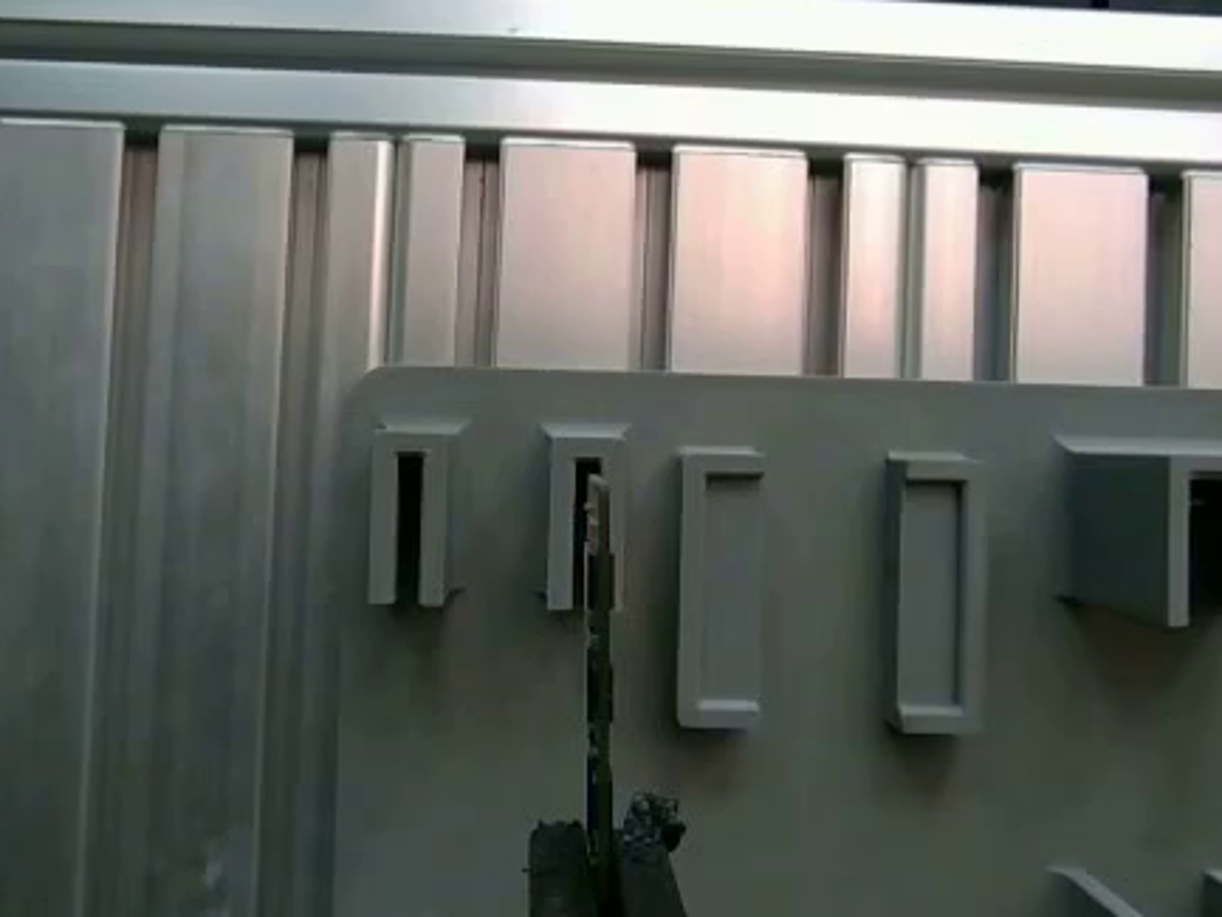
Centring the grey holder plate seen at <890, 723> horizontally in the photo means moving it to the left.
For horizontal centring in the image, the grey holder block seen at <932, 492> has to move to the left.
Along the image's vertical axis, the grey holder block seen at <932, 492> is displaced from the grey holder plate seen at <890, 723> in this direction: up.
